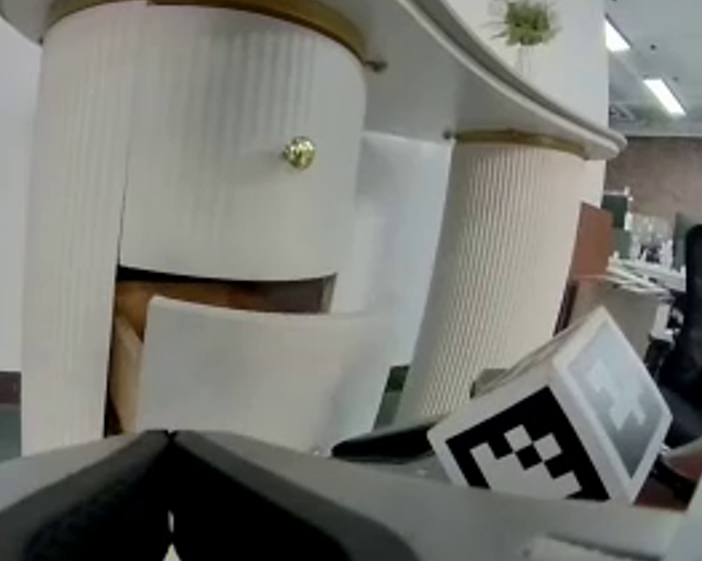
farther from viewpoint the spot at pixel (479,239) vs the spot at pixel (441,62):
spot at pixel (479,239)
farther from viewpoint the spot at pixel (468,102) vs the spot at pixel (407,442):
spot at pixel (468,102)
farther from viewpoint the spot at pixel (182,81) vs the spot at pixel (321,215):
spot at pixel (321,215)
